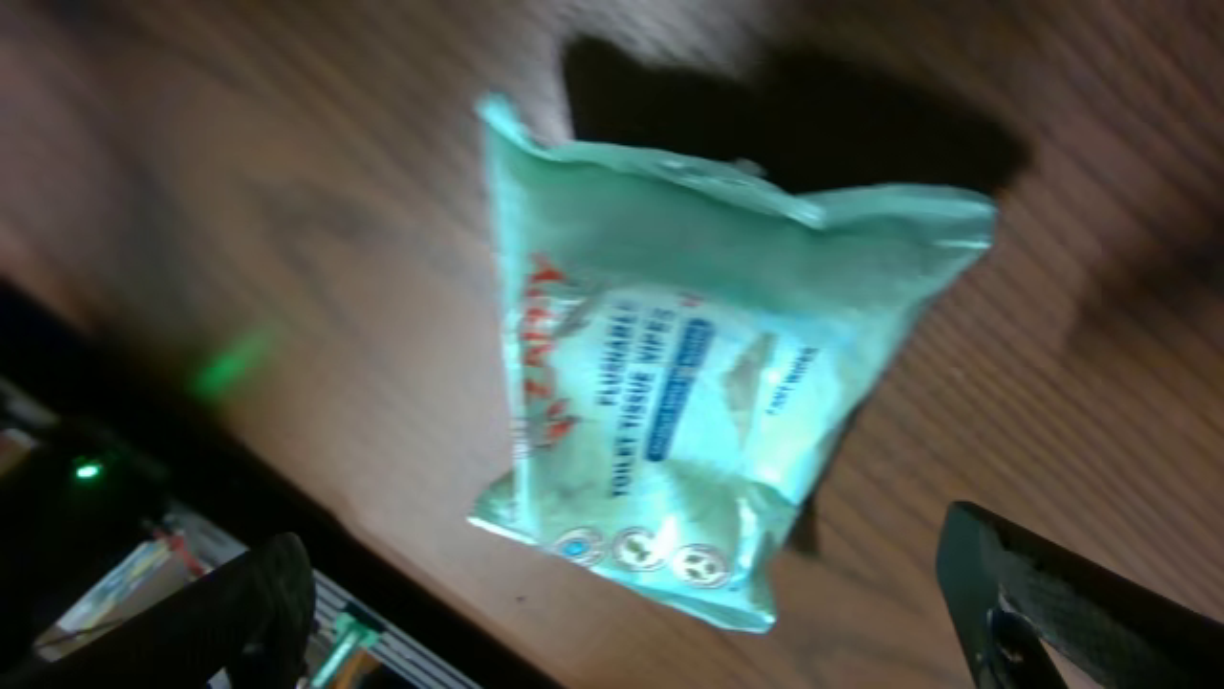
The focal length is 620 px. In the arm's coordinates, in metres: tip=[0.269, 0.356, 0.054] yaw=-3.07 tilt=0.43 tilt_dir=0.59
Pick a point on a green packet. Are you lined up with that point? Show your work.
Green packet: pixel (716, 297)
Where the gripper would land: (671, 426)
Offset right in the image: about 0.005 m
Offset up in the image: about 0.029 m
Image right, in the arm's axes = (cos(yaw), sin(yaw)) = (cos(-3.07), sin(-3.07)) = (-0.997, -0.072)
Image up, in the arm's axes = (-sin(yaw), cos(yaw)) = (0.072, -0.997)
Move = offset right * image right + offset up * image up = 0.005 * (-0.997, -0.072) + 0.029 * (0.072, -0.997) = (-0.003, -0.029) m
Goal = tip + move = (0.269, 0.356) + (-0.003, -0.029) = (0.266, 0.327) m
Length of the move = sqrt((-0.003)^2 + (-0.029)^2) = 0.029 m
Lined up (within 0.02 m)? 0.029 >= 0.02, so no
